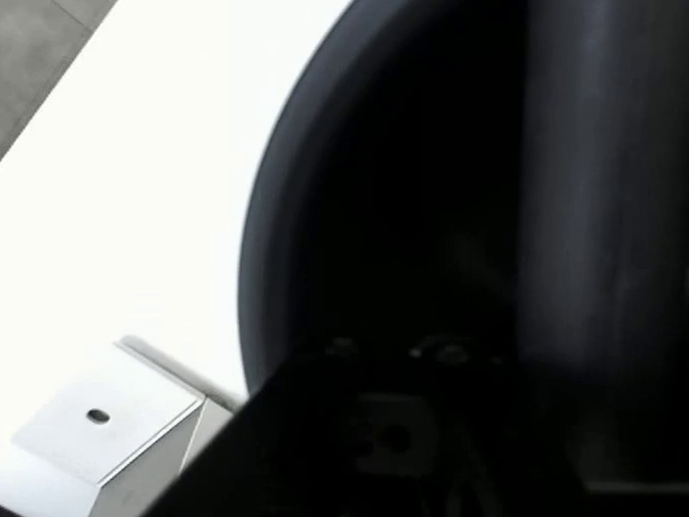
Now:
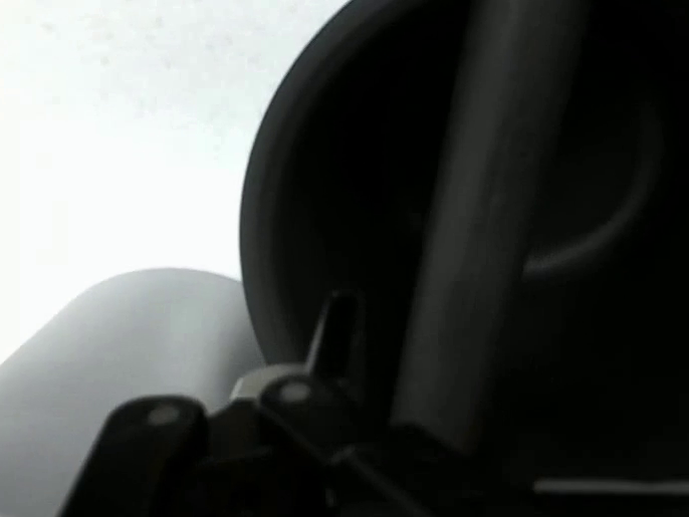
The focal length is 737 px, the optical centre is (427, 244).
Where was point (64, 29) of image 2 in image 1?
out of view
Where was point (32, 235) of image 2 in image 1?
[320, 13]
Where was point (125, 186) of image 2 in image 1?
out of view
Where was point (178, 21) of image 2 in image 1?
out of view
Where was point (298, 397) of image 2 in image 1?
on the gripper
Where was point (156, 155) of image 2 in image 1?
out of view
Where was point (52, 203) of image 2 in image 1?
out of view
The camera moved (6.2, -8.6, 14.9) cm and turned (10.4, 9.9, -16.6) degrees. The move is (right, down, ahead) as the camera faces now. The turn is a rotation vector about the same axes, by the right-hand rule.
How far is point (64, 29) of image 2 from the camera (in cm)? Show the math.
Same point in image 1: out of view, so can't triangulate
Depth by eye ~ 30.1 cm
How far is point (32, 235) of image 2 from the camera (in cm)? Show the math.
Same point in image 1: (320, 13)
Lens distortion: small
Without the rotation = (320, 13) rotated by (-10.4, -9.9, 16.6) degrees = (246, 108)
Parallax in x = 246 - 32 = 214 px
Pixels from centre = 246 - 427 = -181 px
Depth = (focal length * move right - pixels from centre * move ahead) / parallax = (737 * 6.2 - (-181) * 14.9) / 214 = (4569.4 - (-2696.9)) / 214 = 7266.3 / 214 = 34.0 cm
